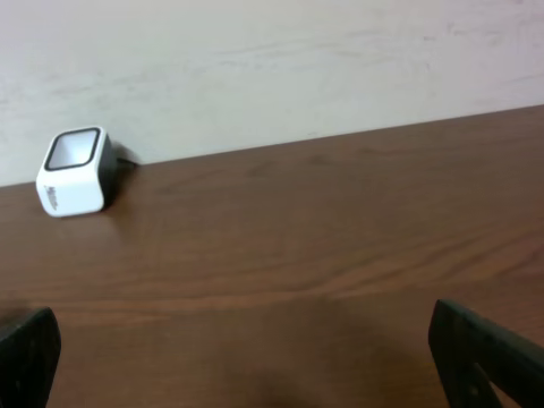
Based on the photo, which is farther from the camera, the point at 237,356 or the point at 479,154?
the point at 479,154

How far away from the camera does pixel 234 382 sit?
0.843 ft

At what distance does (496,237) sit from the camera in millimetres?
356

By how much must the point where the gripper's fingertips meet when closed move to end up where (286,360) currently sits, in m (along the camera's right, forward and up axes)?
(0.018, 0.174, -0.079)

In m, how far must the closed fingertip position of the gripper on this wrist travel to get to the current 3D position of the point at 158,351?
0.224

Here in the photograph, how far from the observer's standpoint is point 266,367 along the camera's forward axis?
26.4cm

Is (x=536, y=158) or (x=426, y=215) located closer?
(x=426, y=215)

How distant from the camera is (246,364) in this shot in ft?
0.881

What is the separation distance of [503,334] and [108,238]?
42.7 cm

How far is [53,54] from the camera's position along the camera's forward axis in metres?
0.502

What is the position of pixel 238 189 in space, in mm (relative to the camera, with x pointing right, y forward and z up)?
(-46, 489, 19)

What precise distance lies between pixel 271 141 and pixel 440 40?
279mm

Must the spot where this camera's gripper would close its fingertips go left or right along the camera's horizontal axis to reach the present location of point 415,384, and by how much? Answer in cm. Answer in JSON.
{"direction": "right", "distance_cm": 10.0}

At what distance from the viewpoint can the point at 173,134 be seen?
22.77 inches

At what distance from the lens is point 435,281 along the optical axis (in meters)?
0.318

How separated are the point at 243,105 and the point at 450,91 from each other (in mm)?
315

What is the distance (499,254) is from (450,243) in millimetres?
38

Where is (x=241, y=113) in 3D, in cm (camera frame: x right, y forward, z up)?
(-4.8, 57.0, 14.0)

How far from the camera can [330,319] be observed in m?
0.296

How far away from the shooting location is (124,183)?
1.798 feet

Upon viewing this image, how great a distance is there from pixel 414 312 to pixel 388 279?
3.8cm

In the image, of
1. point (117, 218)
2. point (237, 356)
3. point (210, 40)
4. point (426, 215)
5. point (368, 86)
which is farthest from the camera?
point (368, 86)

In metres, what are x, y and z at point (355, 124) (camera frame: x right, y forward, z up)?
(0.130, 0.594, 0.126)

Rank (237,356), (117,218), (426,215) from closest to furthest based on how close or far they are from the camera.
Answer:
(237,356) → (426,215) → (117,218)

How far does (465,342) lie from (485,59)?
59.7 centimetres

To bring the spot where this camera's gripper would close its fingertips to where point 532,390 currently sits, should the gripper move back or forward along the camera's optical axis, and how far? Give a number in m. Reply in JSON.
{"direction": "back", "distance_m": 0.029}
